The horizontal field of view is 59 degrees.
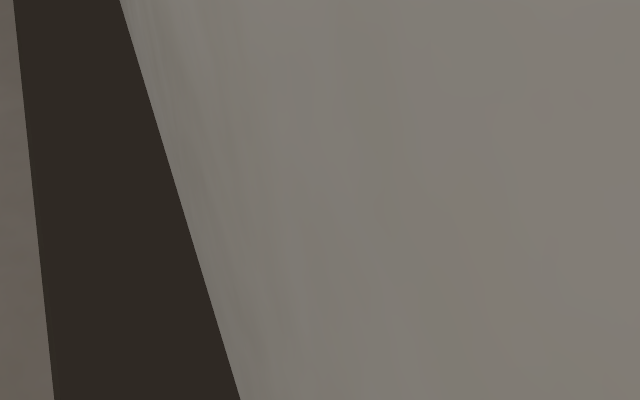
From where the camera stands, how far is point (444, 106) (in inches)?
6.99

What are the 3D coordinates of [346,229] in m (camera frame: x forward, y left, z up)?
(0.281, -0.013, -0.015)

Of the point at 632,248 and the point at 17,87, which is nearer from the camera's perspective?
the point at 632,248

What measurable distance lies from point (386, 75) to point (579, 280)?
0.103 m

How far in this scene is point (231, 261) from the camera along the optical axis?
0.646 m

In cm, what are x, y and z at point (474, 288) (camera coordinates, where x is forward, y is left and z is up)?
(18.4, -5.0, -2.9)

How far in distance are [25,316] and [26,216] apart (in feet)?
0.670

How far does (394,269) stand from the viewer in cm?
23.8

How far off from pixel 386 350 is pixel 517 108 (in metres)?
0.153

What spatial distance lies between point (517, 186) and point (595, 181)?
0.027 m

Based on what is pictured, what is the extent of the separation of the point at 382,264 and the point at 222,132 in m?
0.321

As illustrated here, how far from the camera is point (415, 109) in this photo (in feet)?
0.638

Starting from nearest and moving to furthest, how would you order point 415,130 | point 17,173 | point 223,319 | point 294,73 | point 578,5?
point 578,5 < point 415,130 < point 294,73 < point 223,319 < point 17,173

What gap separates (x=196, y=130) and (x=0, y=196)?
55.9 cm

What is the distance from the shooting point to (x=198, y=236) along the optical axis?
2.992ft

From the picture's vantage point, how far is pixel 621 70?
0.115 metres

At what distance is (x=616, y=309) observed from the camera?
0.130 metres

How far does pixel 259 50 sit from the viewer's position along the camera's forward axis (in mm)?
358

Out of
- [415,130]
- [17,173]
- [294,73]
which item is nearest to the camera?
[415,130]

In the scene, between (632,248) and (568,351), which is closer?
(632,248)

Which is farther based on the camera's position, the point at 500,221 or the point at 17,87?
the point at 17,87

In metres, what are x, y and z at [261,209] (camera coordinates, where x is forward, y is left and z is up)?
(0.448, 0.046, -0.007)

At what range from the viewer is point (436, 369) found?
22.1 cm
